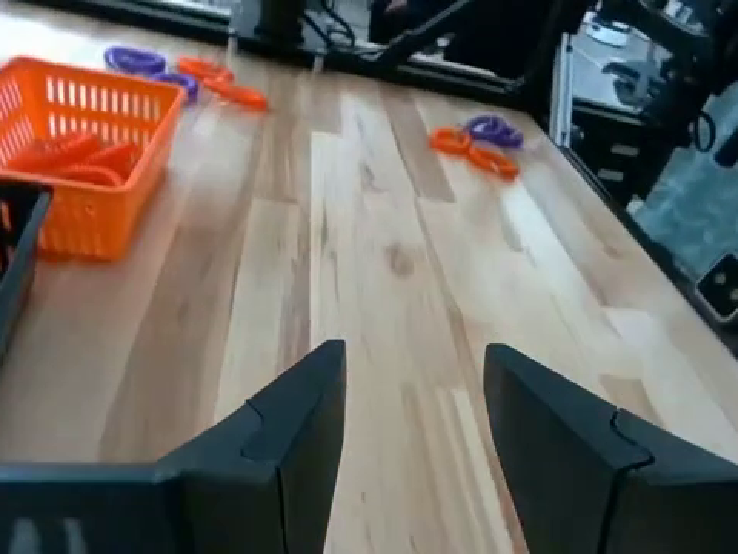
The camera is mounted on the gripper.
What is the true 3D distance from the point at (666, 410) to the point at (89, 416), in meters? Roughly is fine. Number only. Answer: 0.31
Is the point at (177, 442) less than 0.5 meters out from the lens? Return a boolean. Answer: True
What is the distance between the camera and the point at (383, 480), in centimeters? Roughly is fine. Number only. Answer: 22
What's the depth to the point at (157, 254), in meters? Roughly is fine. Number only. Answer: 0.30
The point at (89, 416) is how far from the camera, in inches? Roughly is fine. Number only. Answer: 8
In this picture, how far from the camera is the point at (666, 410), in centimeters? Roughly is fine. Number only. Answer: 30
